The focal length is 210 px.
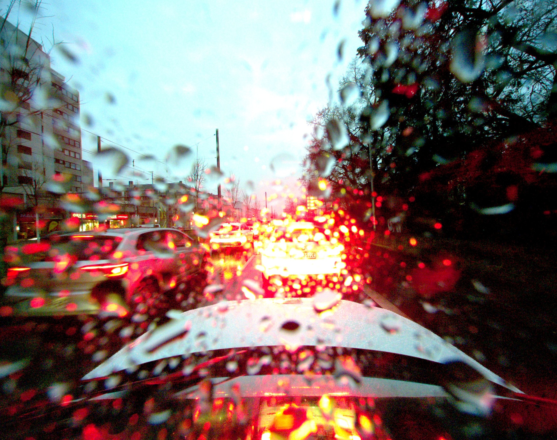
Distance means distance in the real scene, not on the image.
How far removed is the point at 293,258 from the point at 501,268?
14.6ft

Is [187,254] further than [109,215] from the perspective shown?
No

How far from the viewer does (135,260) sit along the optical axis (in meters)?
3.21

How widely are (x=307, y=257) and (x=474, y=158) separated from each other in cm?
663

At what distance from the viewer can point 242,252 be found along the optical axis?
35.0 feet

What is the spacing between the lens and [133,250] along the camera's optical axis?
328 cm

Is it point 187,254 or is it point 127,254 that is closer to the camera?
point 127,254

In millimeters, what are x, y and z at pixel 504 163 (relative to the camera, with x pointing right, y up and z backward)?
(6510, 1613, -6123)

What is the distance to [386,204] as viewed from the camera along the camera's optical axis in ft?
45.1

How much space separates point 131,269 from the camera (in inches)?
123

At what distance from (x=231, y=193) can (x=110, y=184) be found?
21.1 meters

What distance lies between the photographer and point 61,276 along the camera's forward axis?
272cm

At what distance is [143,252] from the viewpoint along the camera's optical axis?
345cm

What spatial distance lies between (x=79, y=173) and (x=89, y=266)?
6793 cm

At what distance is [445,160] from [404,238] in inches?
116

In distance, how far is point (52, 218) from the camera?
34.3 meters

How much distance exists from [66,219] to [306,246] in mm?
49883

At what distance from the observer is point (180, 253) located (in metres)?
4.46

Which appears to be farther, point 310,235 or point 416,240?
point 416,240

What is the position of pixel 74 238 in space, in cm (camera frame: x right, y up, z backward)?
(-312, -29, -313)

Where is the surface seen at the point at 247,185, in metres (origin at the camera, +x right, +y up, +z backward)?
(-5.70, 5.45, -34.49)

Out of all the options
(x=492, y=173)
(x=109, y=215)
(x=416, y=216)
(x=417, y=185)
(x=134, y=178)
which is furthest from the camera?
(x=109, y=215)

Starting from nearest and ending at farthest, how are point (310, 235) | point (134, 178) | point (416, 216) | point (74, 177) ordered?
point (310, 235) < point (416, 216) < point (134, 178) < point (74, 177)
